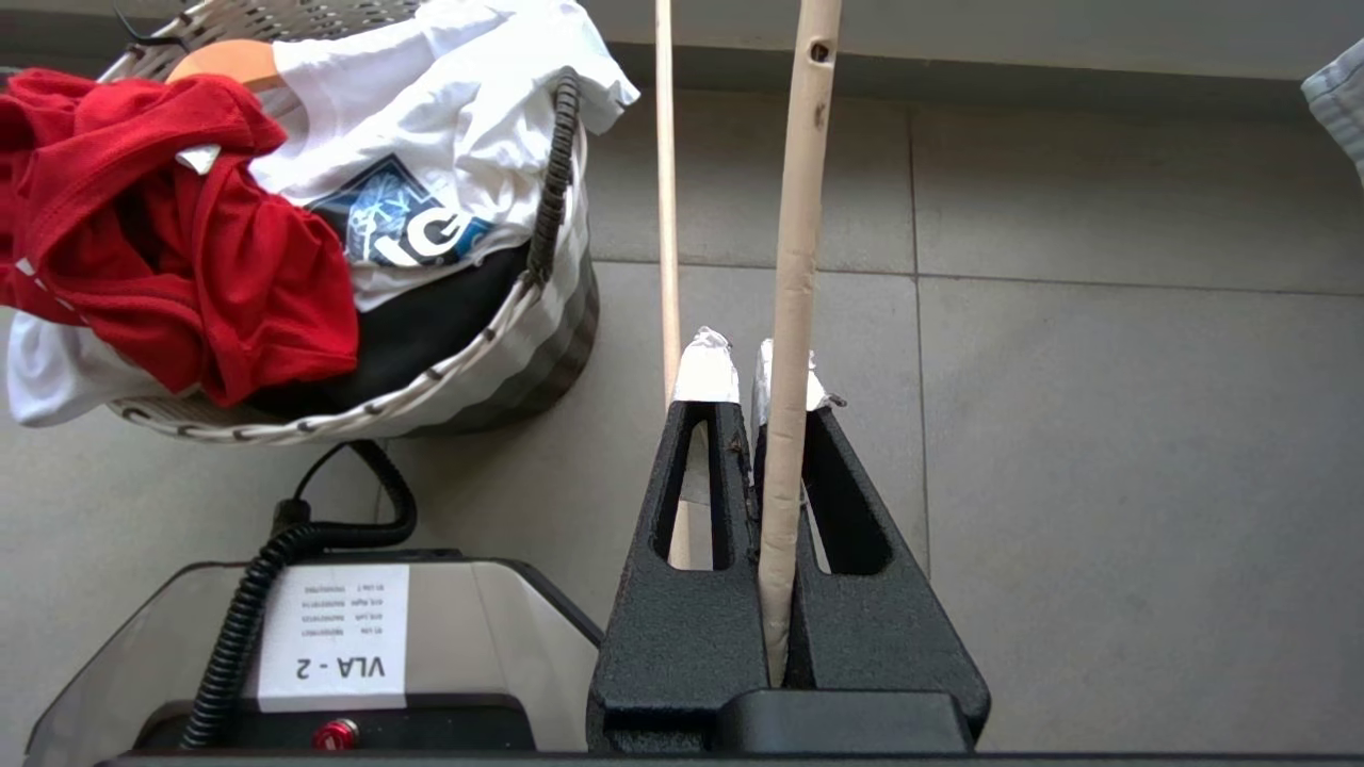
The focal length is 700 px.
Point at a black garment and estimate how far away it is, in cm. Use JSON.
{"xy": [428, 323], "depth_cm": 46.0}
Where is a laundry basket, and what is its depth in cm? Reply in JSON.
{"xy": [456, 390], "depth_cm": 46.5}
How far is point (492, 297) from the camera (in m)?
0.463
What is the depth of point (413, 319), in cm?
46.1
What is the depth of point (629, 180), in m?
0.831
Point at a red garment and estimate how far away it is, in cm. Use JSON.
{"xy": [153, 254], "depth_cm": 39.0}
